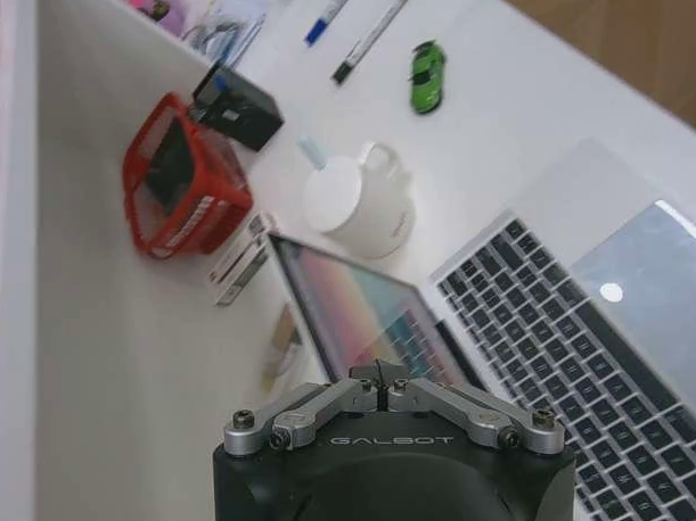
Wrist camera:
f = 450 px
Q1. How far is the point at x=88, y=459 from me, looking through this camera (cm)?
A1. 44.6

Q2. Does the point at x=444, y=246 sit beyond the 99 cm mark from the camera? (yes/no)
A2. no

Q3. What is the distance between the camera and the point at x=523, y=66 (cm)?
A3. 46.7

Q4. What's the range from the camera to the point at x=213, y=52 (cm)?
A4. 88.0

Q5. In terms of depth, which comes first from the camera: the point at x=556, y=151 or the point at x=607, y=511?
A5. point at x=607, y=511

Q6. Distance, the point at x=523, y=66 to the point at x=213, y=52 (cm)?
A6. 64.0

